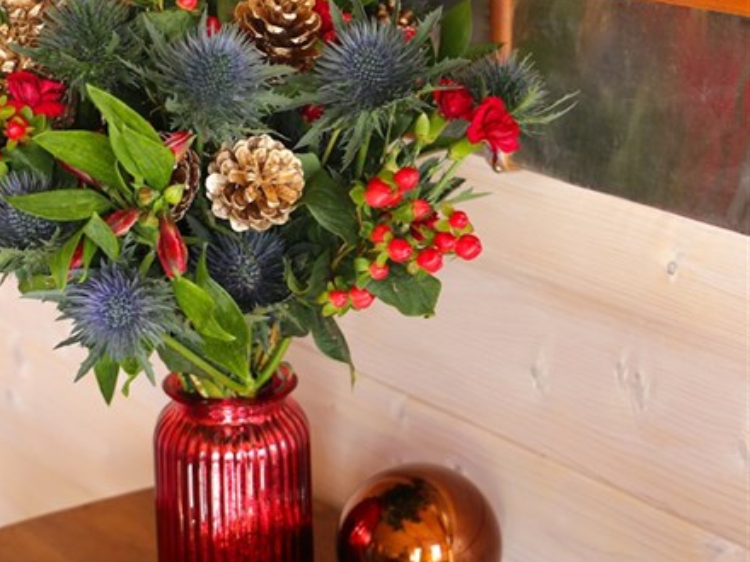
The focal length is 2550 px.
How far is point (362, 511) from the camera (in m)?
1.655
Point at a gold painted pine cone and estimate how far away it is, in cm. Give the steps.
Position in the image: (254, 183)
Edge pixels: (212, 208), (297, 159)
Span in the image = √((297 - 212)² + (208 - 159)²) = 98 px
Real span ≈ 5.5 cm
Distance from the camera = focal length · real span / span in the image = 2550 · 5.5 / 98 = 143.1 cm
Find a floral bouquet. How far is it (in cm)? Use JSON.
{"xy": [201, 143], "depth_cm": 144.0}
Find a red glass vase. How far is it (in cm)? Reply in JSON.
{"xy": [232, 506], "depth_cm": 160.6}
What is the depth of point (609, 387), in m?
1.628
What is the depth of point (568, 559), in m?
1.693
